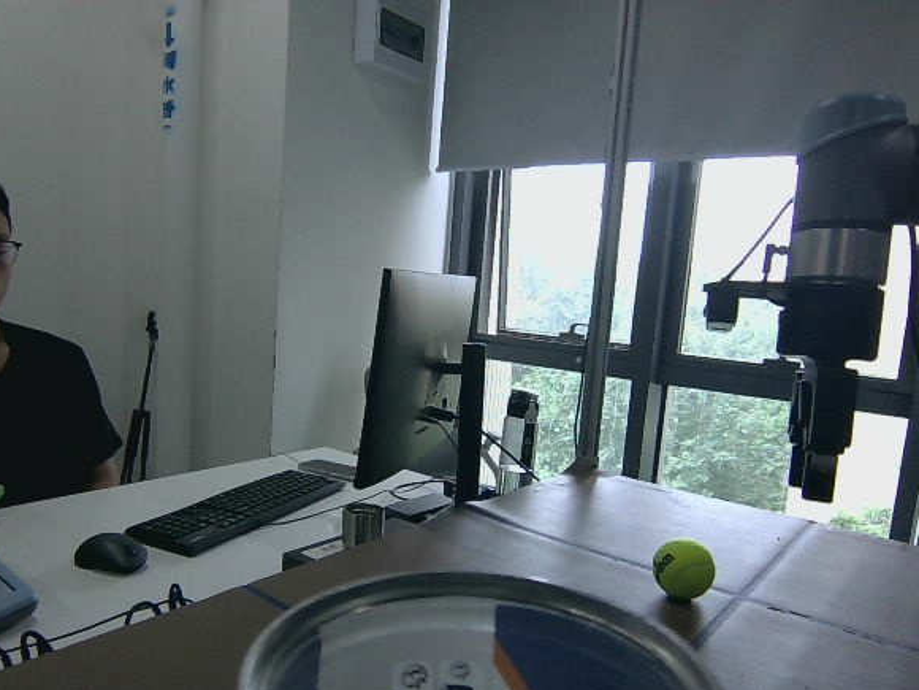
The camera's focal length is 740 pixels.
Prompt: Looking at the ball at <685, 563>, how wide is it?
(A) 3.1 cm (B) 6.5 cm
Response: (B) 6.5 cm

